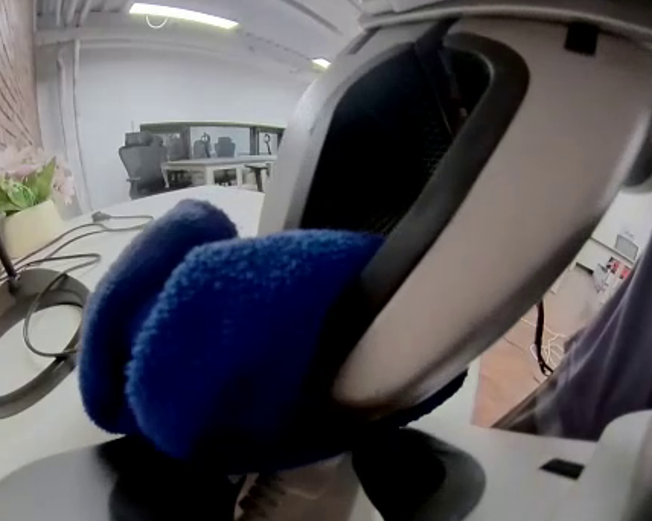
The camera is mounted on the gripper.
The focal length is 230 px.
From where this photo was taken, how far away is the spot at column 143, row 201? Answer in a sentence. From where the picture was taken, the spot at column 143, row 201 is about 50.0 cm away.
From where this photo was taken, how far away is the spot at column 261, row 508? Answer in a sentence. From where the picture was taken, the spot at column 261, row 508 is about 5.8 cm away.
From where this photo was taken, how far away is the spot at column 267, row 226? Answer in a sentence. From where the picture was taken, the spot at column 267, row 226 is about 9.1 cm away.
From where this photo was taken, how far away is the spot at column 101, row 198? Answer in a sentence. From where the picture was taken, the spot at column 101, row 198 is about 229.1 cm away.
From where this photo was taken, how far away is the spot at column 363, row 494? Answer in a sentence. From where the picture was taken, the spot at column 363, row 494 is about 6.9 cm away.
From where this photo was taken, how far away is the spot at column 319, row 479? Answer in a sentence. From where the picture was taken, the spot at column 319, row 479 is about 7.3 cm away.
